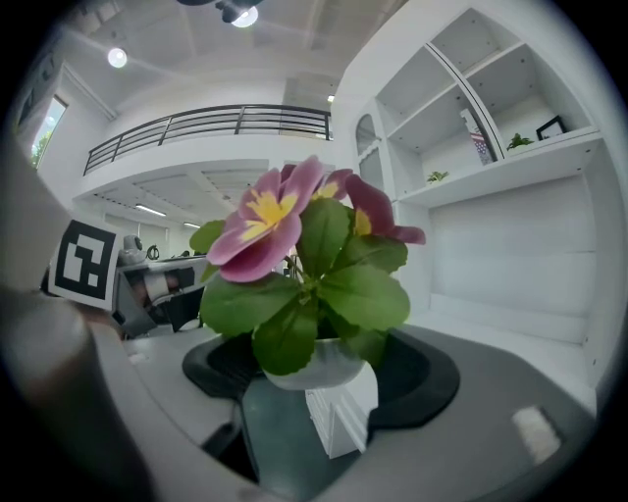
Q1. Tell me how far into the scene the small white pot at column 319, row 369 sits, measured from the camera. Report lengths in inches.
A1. 2.6 in.

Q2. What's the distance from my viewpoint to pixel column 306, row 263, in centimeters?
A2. 6.9 cm.

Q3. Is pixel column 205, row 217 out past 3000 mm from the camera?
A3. Yep.

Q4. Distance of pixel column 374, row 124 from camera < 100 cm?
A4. Yep.

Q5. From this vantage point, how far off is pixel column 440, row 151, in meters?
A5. 0.504 m.

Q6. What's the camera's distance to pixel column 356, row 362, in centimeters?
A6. 7.3 cm.

